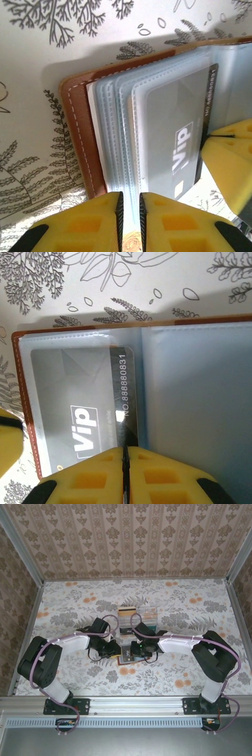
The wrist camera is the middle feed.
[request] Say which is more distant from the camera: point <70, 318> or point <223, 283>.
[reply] point <70, 318>
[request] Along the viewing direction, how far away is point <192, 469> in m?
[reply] 0.069 m
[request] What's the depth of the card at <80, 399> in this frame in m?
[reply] 0.098 m
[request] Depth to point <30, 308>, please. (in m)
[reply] 0.117 m
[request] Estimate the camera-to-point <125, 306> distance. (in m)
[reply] 0.091 m
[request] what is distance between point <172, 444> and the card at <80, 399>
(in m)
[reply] 0.046 m
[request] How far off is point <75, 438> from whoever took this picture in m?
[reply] 0.105 m
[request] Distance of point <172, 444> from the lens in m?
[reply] 0.079 m
